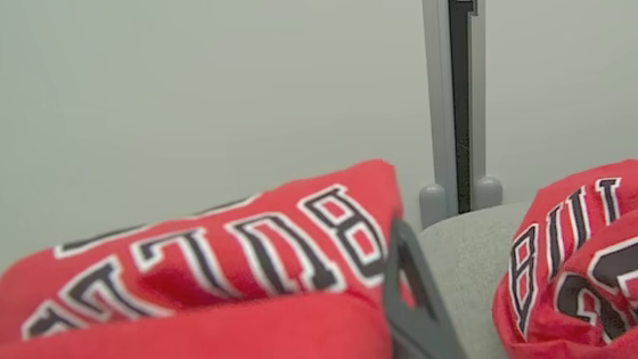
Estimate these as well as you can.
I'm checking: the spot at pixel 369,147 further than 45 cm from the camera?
Yes.
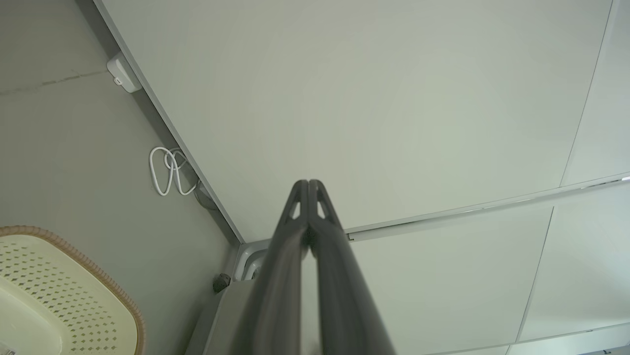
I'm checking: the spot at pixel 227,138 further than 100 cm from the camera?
No.
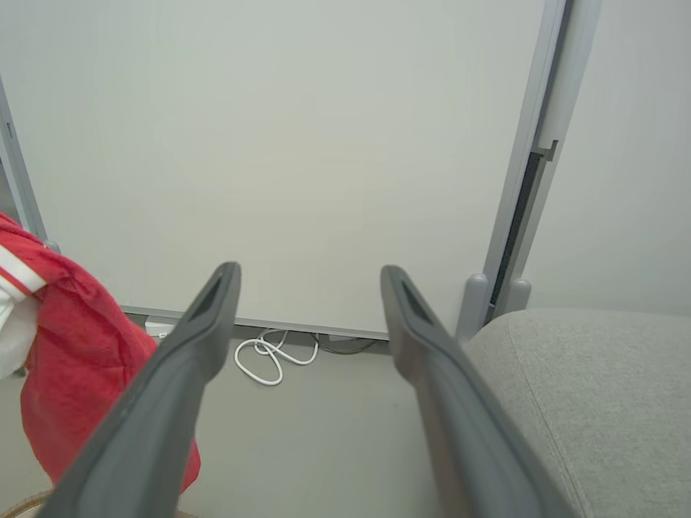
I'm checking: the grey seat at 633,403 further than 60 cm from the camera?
No.
